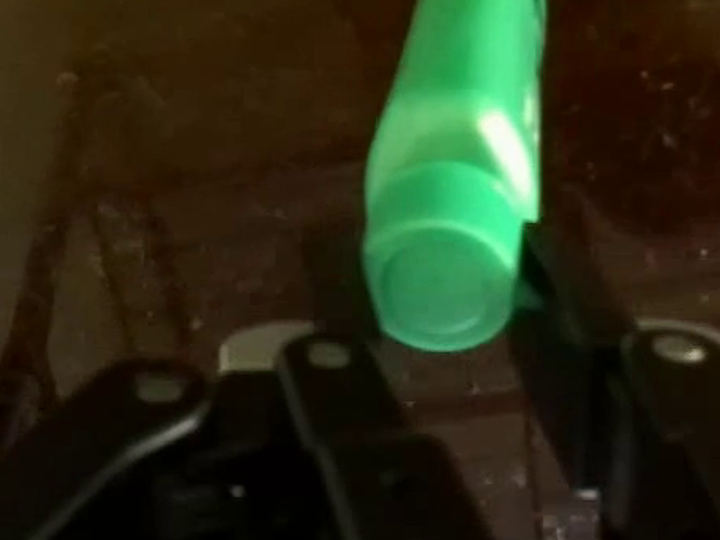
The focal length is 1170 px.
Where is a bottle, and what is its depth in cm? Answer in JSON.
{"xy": [469, 72], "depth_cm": 18.7}
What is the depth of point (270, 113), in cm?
36.3
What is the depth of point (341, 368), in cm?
12.5
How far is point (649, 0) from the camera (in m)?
0.347
